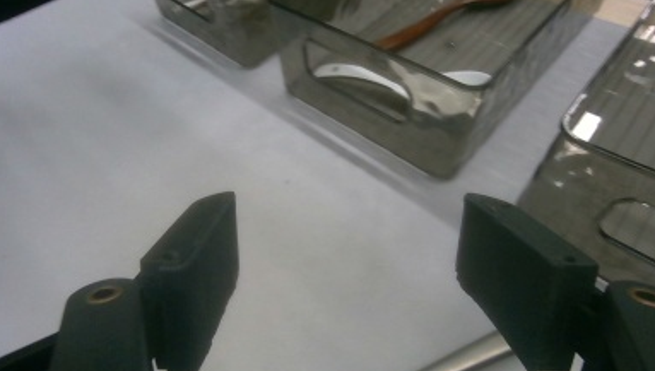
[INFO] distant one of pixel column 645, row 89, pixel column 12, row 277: Pixel column 645, row 89
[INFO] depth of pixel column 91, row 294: 6.3 centimeters
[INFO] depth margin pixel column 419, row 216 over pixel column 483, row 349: 4.7 centimeters
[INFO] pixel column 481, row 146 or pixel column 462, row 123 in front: Pixel column 462, row 123
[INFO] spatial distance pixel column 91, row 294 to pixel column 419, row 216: 19.2 centimeters
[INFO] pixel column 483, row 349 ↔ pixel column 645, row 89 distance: 23.7 centimeters
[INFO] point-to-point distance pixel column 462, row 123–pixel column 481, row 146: 6.2 centimeters
